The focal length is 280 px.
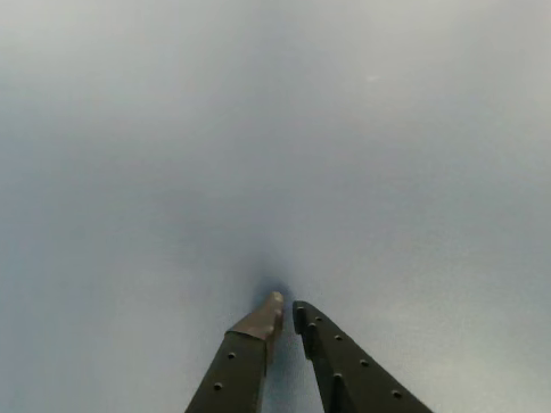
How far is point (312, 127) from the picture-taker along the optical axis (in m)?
0.12

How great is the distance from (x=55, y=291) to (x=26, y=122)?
76mm

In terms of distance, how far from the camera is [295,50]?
12.3 cm

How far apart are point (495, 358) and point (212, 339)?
124mm

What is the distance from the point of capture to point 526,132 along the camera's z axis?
130 millimetres

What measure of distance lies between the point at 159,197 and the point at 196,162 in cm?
2.2

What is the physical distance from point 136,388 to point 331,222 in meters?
0.11

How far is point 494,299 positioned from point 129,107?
178 mm

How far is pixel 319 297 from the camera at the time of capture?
122 mm

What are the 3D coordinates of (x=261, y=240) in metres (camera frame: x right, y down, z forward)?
(-0.006, 0.015, 0.121)

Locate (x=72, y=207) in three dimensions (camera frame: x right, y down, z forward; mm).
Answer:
(-89, 1, 114)

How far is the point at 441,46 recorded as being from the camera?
5.06 inches

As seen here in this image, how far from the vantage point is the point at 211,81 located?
120mm

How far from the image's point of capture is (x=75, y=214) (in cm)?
11.4

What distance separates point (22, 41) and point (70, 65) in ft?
0.08

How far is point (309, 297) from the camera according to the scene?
12.2 centimetres

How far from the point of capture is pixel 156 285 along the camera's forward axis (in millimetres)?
117

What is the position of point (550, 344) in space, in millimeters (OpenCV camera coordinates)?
(119, 60, 130)
